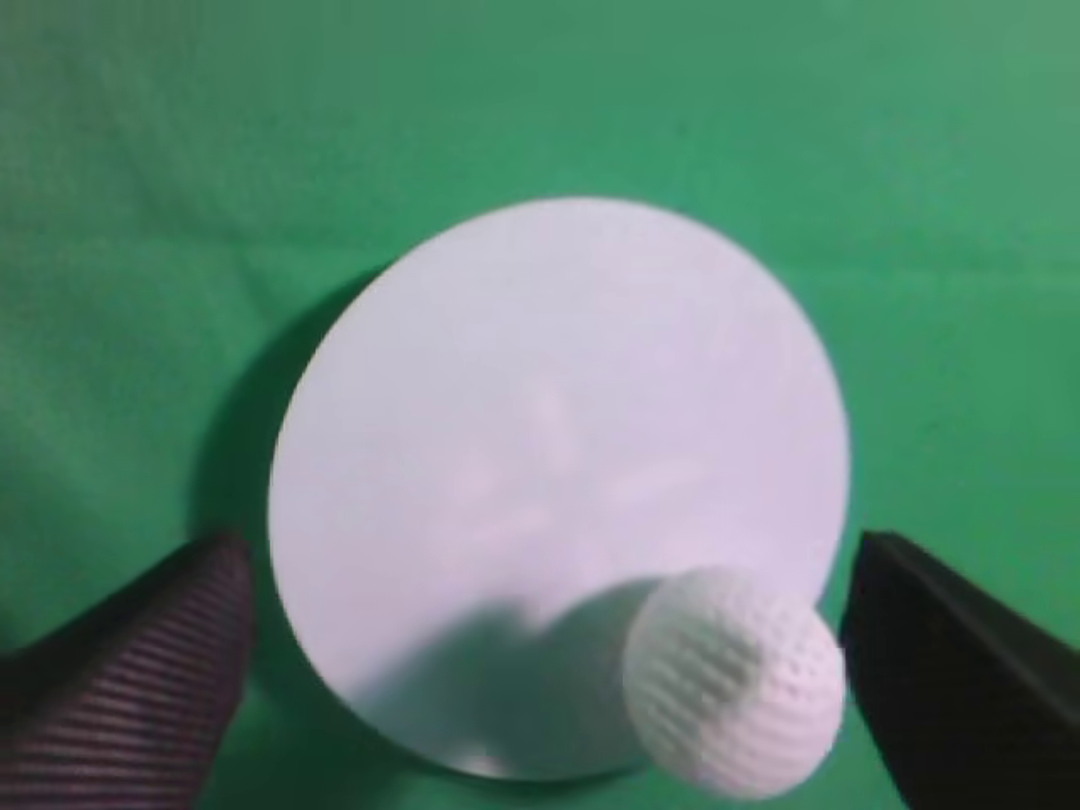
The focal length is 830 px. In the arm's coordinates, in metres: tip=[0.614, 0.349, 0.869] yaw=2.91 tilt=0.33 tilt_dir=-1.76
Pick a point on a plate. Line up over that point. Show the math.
Plate: pixel (540, 424)
Spot straight below the gripper: (555, 525)
Offset right in the picture ~ -0.003 m
Offset up in the picture ~ 0.020 m
Picture right, in the arm's axes = (cos(yaw), sin(yaw)) = (cos(2.91), sin(2.91)) = (-0.973, 0.230)
Picture up, in the arm's axes = (-sin(yaw), cos(yaw)) = (-0.230, -0.973)
Move = offset right * picture right + offset up * picture up = -0.003 * (-0.973, 0.230) + 0.020 * (-0.230, -0.973) = (-0.002, -0.020) m
New position = tip + move = (0.614, 0.349) + (-0.002, -0.020) = (0.612, 0.329) m
Length of the move = sqrt((-0.002)**2 + (-0.020)**2) = 0.02010 m
Lined up already (within 0.02 m)? 0.02010 >= 0.02, so no
